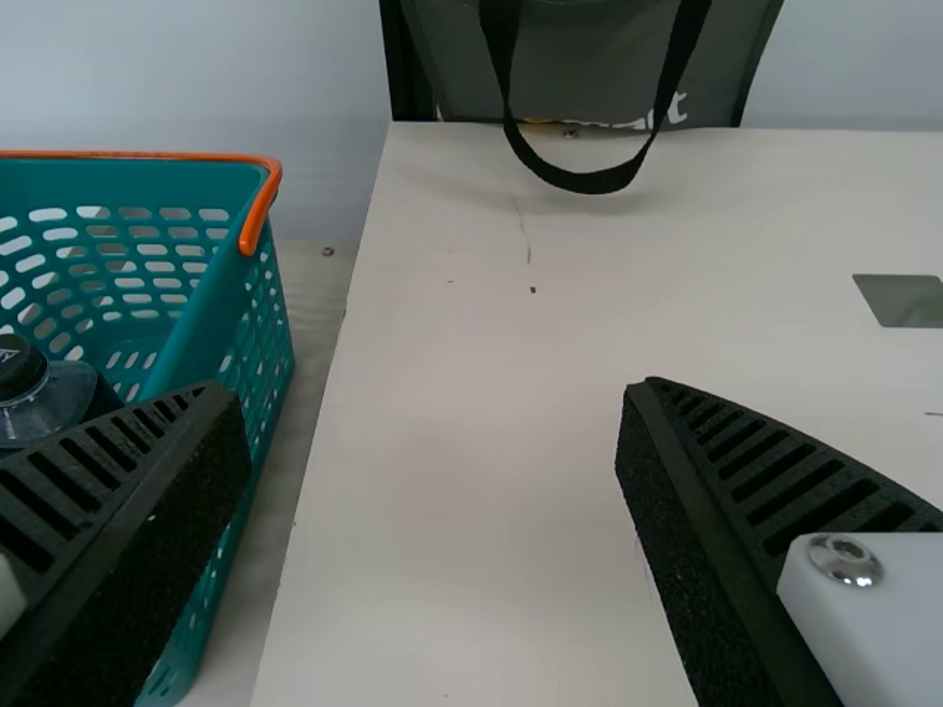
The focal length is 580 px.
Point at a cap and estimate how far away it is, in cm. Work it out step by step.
Position in the image: (24, 364)
Edges: (24, 339), (24, 392)
Size in pixels = 392 - 339 = 53 px
Actual size ≈ 3.1 cm
Depth = focal length · actual size / size in pixels = 580 · 3.1 / 53 = 33.9 cm
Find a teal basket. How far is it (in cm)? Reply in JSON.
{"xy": [139, 273], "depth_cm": 51.1}
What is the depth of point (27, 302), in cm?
47.5
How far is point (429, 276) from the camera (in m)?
0.413
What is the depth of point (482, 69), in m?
0.469
